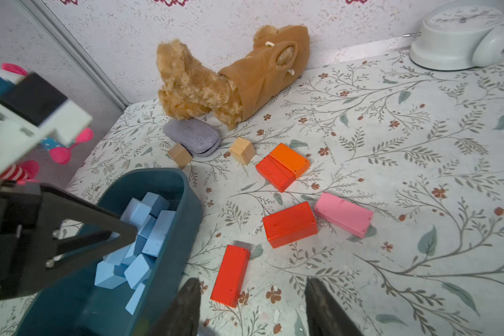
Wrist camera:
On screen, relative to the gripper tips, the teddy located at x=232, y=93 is higher.
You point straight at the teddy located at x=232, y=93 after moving 3.9 cm left and 5.2 cm up.
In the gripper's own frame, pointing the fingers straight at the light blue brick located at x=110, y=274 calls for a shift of 19.6 cm left and 14.5 cm down.
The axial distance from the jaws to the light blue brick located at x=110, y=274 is 12.5 cm.
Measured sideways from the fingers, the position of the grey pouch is 11.9 cm left.
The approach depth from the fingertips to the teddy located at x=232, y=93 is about 31.0 cm.
